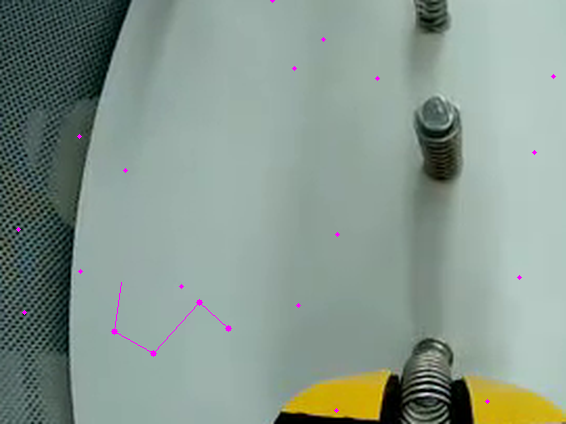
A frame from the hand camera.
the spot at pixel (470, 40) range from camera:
18.6 cm.
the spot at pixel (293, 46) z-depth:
22.0 cm.
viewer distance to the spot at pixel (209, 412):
20.5 cm.
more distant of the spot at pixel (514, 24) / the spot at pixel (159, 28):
The spot at pixel (159, 28).
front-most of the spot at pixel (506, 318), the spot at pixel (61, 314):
The spot at pixel (506, 318).
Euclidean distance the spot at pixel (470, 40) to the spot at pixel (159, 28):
18.9 cm.
